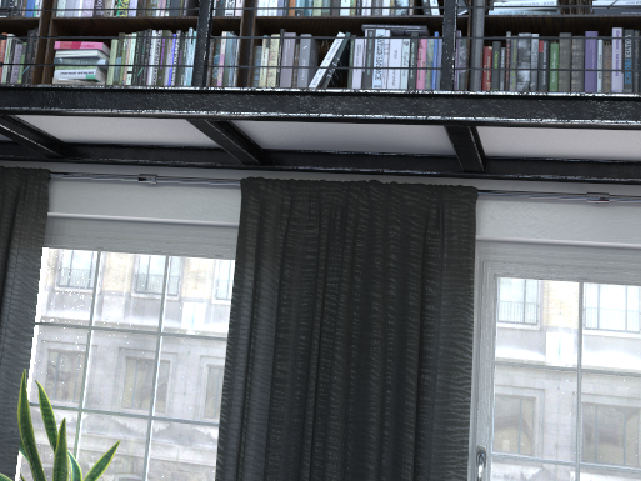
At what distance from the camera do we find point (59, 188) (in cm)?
476

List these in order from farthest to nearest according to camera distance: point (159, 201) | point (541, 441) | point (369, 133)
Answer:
1. point (159, 201)
2. point (541, 441)
3. point (369, 133)

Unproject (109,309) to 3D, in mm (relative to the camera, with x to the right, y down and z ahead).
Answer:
(-911, 297, 4784)

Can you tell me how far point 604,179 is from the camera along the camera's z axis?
4217 millimetres

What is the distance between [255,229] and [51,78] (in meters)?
1.10

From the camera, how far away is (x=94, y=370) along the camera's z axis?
476 cm

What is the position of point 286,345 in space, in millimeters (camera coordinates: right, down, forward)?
(-133, 399, 4332)

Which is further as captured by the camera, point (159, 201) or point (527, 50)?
point (159, 201)

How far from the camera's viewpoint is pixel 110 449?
15.1ft

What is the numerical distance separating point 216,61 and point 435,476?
1.78 meters

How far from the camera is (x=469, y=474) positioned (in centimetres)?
438

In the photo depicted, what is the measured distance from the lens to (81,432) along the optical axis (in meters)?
4.73

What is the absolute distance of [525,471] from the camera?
4353mm

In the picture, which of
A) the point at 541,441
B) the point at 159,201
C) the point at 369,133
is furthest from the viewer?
the point at 159,201

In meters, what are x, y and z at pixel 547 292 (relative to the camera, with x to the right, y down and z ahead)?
(0.87, 0.20, 4.43)

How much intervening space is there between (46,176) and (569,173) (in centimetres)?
214

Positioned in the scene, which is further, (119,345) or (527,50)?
(119,345)

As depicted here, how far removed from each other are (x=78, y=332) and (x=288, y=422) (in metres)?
1.08

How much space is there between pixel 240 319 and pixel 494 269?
1.01 metres

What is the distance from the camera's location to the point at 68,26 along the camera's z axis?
4.65 metres

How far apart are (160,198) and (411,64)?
1212mm

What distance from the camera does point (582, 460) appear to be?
4.32 metres

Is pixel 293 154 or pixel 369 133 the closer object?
pixel 369 133
